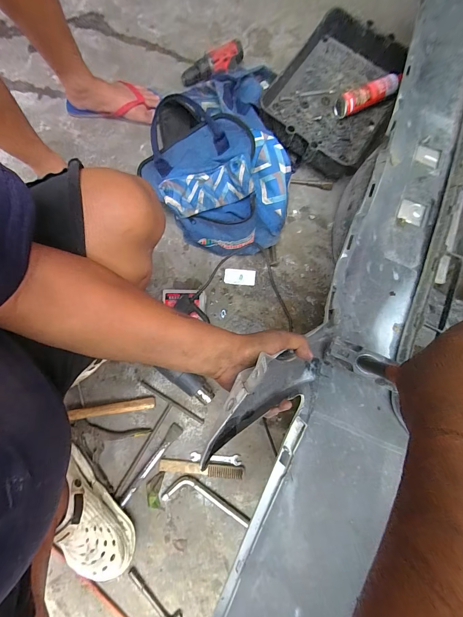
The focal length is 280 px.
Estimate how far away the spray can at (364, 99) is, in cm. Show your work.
Opposite edges: (333, 109), (400, 81)
True size parallel to the image plane ≈ 19.3 cm
Apparent size = √((400 - 333)² + (109 - 81)²) = 73 px
Depth = focal length · true size / apparent size = 280 · 19.3 / 73 = 74.0 cm
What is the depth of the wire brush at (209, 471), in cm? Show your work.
Opposite edges: (158, 466), (244, 472)
True size parallel to the image plane ≈ 19.9 cm
Apparent size = √((244 - 158)² + (472 - 466)²) = 86 px
Depth = focal length · true size / apparent size = 280 · 19.9 / 86 = 64.8 cm
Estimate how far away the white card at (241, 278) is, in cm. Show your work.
Opposite edges: (223, 276), (255, 278)
True size parallel to the image plane ≈ 8.4 cm
Apparent size = √((255 - 223)² + (278 - 276)²) = 32 px
Depth = focal length · true size / apparent size = 280 · 8.4 / 32 = 73.5 cm
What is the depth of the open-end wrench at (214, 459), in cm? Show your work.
Opposite edges: (189, 456), (241, 460)
True size parallel to the image plane ≈ 12.3 cm
Apparent size = √((241 - 189)² + (460 - 456)²) = 52 px
Depth = focal length · true size / apparent size = 280 · 12.3 / 52 = 66.2 cm
